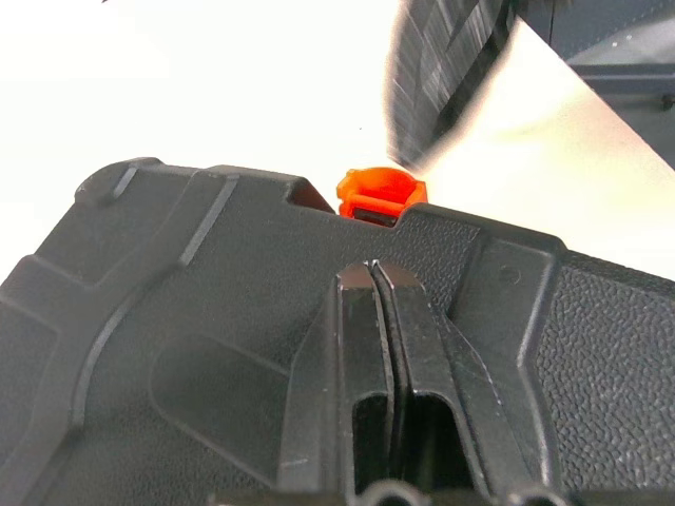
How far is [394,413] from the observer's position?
0.060m

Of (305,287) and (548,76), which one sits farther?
(548,76)

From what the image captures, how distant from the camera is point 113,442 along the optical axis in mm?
113

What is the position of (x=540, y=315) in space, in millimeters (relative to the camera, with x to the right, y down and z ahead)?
(49, 15, 100)

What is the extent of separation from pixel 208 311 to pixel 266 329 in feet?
0.074

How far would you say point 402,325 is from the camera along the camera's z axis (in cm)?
6.8

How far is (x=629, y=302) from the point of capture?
0.099 m

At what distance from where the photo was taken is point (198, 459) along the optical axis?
0.103 m

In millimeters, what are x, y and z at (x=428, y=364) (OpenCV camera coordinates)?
(14, 17, 62)

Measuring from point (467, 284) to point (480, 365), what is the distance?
0.043m

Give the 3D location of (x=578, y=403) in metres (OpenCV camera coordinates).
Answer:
(0.054, 0.033, 0.092)

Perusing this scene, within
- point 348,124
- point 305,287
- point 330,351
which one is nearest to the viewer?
point 330,351

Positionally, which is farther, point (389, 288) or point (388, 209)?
point (388, 209)

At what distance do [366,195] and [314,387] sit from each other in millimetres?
110

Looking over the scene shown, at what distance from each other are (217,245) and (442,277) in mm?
71

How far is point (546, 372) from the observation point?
95 millimetres

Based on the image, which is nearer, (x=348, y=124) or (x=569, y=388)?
(x=569, y=388)

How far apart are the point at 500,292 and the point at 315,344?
0.186ft

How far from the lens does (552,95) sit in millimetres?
188

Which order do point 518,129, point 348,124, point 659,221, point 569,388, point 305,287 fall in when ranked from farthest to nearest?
1. point 348,124
2. point 518,129
3. point 659,221
4. point 305,287
5. point 569,388

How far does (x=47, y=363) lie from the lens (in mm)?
133

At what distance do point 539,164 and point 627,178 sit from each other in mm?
31

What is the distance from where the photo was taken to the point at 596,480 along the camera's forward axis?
8.6cm
